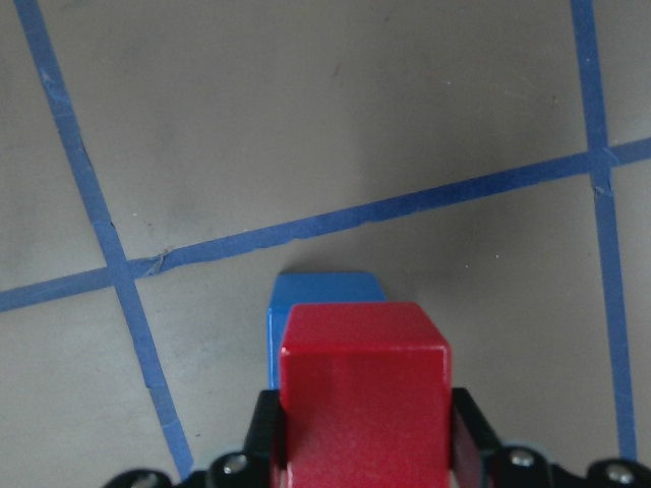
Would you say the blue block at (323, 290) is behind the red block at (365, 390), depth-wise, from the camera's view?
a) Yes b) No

a)

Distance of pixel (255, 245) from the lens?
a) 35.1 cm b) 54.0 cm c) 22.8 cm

c)

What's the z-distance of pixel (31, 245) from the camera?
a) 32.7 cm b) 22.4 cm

b)

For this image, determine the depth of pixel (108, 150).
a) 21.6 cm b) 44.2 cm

a)

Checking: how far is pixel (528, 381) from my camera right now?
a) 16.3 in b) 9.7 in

b)

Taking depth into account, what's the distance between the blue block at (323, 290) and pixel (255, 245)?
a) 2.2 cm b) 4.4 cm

b)

